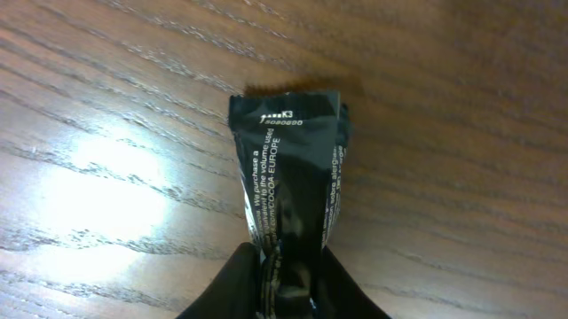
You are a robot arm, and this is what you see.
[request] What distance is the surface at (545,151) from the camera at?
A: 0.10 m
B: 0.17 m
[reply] A
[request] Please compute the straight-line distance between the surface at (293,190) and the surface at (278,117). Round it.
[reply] 0.02 m
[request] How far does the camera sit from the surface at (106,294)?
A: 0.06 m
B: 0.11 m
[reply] B
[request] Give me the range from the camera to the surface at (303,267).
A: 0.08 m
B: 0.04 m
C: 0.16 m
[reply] A
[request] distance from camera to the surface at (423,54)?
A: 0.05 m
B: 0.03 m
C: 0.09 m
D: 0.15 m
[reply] C
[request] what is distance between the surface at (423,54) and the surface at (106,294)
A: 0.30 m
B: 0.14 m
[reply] B
